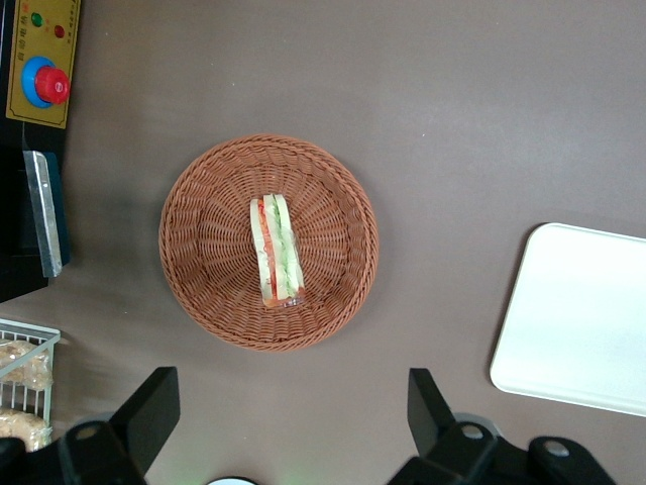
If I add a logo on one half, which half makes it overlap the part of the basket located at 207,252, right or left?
Left

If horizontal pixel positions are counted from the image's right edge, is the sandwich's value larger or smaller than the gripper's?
Larger

